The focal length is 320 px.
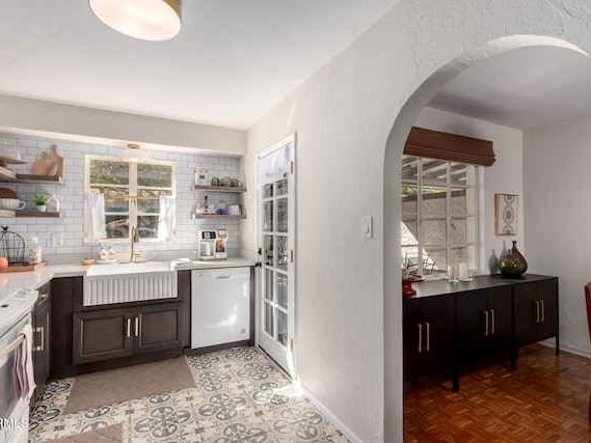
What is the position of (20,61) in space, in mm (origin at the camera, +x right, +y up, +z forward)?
(-1939, 1127, 2188)

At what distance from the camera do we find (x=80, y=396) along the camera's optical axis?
2421 mm

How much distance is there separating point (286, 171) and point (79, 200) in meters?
2.24

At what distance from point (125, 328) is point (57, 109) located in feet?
7.00

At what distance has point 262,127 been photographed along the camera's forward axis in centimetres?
335

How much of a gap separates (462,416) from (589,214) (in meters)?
2.51

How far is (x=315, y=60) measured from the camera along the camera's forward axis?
2.22 m

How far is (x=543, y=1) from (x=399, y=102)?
63cm

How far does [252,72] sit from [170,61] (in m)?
0.58

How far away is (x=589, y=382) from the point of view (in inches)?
108

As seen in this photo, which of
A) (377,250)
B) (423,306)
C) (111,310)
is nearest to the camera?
(377,250)

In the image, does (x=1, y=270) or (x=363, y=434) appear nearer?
(x=363, y=434)

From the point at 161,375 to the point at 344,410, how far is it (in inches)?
66.2

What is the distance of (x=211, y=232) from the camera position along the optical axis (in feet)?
12.0

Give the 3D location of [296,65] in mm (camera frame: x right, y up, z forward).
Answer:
(6, 1118, 2284)

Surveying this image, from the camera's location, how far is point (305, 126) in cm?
251

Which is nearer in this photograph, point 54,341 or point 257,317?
point 54,341

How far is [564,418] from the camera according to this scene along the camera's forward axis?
88.1 inches

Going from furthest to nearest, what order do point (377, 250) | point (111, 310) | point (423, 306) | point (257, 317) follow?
1. point (257, 317)
2. point (111, 310)
3. point (423, 306)
4. point (377, 250)

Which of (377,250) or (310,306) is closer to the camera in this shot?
(377,250)

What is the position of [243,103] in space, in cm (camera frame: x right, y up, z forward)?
(-49, 111, 296)

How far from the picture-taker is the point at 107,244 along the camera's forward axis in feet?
11.1

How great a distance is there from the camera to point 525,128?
12.2ft
